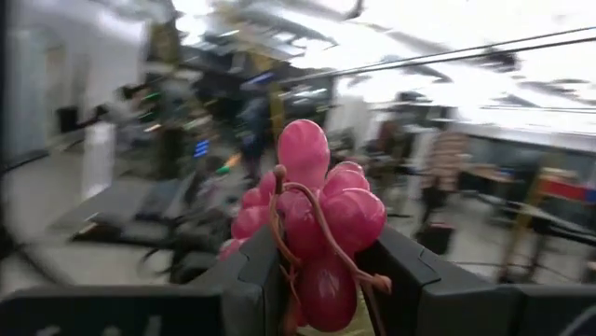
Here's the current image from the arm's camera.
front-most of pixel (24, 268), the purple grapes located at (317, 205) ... the purple grapes located at (317, 205)
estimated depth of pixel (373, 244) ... 0.085 m
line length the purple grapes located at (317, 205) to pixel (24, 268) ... 0.679 m
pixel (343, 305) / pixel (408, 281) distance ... 0.022 m
